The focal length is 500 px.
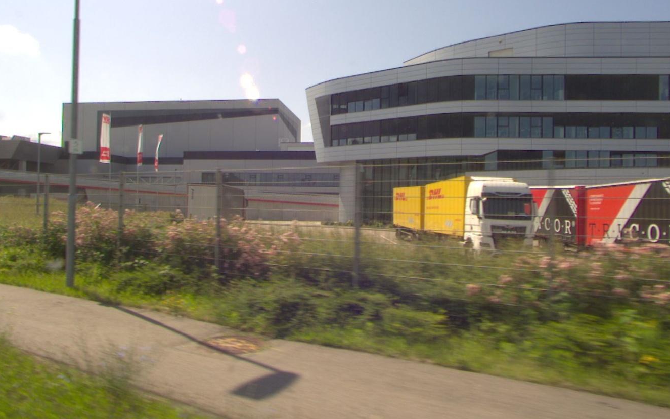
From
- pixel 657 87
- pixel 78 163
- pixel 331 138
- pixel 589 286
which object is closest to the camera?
pixel 589 286

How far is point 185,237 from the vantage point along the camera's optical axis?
8543mm

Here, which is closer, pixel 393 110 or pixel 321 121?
pixel 393 110

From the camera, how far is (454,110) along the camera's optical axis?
185 feet

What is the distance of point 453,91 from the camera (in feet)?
186

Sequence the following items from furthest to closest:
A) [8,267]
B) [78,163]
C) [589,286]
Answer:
1. [8,267]
2. [78,163]
3. [589,286]

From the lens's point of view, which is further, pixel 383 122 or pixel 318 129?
pixel 318 129

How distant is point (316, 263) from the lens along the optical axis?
7.27 m

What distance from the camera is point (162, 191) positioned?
866cm

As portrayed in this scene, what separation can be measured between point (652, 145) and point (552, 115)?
10.8 m

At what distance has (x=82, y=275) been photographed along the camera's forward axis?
8.70m

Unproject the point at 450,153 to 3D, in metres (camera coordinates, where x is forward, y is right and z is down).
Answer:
(56.56, 12.94, -6.13)

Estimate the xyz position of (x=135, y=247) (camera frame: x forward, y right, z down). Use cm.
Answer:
(915, -375, 68)

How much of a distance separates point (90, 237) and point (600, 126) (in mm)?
58017

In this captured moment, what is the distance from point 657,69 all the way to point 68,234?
6245 cm

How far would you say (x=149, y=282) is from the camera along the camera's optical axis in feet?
25.4

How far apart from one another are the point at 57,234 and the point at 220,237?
4503 millimetres

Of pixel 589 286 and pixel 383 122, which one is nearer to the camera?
pixel 589 286

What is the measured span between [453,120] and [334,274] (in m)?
52.4

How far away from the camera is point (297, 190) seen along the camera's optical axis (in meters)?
7.38

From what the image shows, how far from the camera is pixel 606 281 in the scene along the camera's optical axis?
5532mm

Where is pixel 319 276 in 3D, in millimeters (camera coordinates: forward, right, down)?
(7159, -231, 917)

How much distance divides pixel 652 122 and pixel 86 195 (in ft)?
200
